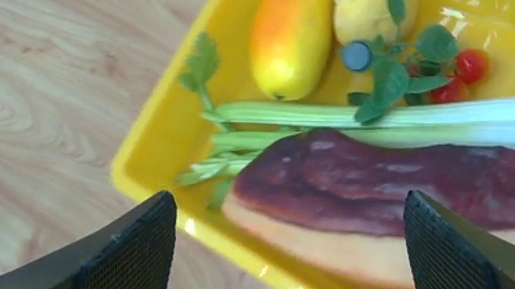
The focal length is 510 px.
Operator: Should a stitched panorama frame go on the right or left edge to reveal more space on the side of the gripper opposite the maroon meat slice at x=444, y=188?
Robot: left
Operator: Should a planner that only sees the left half of the picture be able to grasp the yellow tray at x=171, y=122?
Robot: yes
